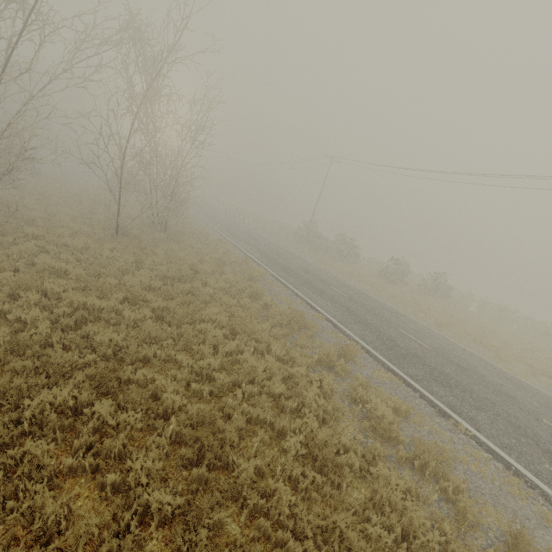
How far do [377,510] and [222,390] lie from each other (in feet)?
12.7

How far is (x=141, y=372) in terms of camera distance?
20.6 ft

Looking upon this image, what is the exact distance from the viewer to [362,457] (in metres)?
6.02

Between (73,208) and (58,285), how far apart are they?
46.4 ft

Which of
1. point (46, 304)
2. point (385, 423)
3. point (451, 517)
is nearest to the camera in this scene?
point (451, 517)

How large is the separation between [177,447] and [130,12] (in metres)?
20.2

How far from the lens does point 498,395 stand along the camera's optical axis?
32.6ft

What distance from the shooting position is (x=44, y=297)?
28.0 ft

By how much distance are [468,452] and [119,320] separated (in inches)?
399

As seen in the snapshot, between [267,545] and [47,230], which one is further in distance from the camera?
[47,230]

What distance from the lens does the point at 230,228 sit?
32094mm

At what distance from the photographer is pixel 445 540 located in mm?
4738

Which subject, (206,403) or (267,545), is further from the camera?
(206,403)

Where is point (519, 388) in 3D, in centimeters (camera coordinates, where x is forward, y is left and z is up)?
(1116, -985, -455)

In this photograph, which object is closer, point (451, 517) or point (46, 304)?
point (451, 517)

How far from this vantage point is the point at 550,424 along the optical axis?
894cm

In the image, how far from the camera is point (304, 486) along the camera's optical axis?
4871mm

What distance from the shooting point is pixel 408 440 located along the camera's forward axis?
653 cm

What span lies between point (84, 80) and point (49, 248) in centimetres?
907

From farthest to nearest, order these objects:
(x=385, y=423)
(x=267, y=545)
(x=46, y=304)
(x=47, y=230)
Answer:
(x=47, y=230) > (x=46, y=304) > (x=385, y=423) > (x=267, y=545)

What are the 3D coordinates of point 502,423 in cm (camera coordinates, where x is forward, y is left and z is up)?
(828, -679, -444)

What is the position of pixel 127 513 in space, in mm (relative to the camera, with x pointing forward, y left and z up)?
(3943, 2126, -3395)
